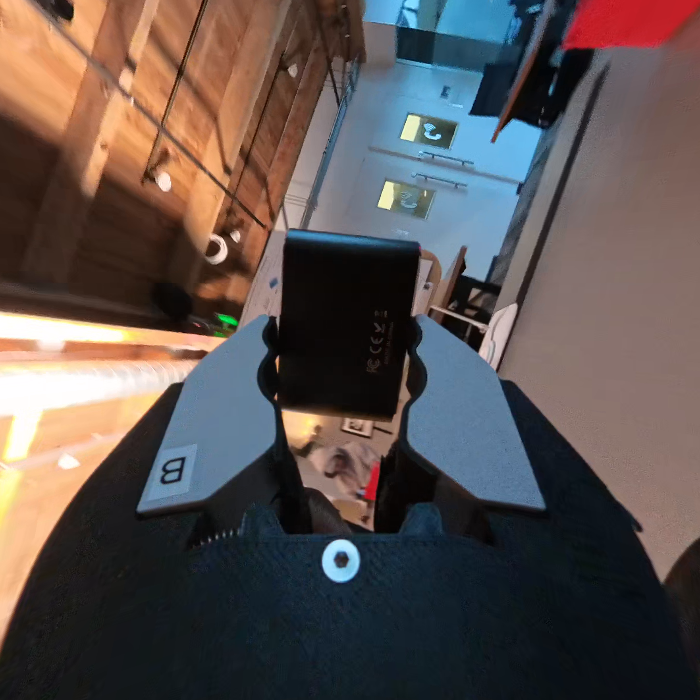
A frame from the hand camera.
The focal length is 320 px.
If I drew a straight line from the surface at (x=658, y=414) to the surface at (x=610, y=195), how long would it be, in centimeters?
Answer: Roughly 29.5 cm in a straight line.
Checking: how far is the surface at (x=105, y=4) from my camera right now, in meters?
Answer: I'd estimate 2.047 m.
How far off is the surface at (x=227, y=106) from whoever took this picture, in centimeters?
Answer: 324.2 cm or so.
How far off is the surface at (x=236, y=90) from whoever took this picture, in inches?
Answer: Close to 127.2 in.
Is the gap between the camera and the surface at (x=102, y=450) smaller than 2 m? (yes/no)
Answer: no
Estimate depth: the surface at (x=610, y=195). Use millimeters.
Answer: Its depth is about 371 mm.
